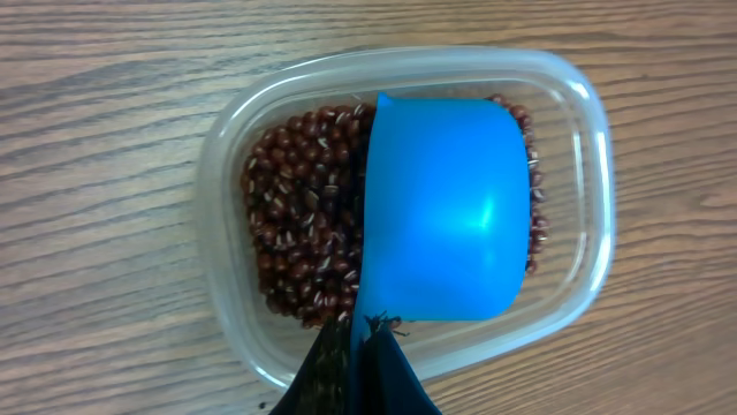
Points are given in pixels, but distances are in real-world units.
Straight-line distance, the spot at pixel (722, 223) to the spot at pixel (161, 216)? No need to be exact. Approx. 15 inches.
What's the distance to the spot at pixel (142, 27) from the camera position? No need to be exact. Approx. 7 inches.
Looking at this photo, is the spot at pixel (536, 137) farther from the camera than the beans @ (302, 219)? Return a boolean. True
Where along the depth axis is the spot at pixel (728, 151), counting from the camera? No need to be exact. Approx. 11 inches.
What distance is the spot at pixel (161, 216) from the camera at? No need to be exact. Approx. 7 inches.
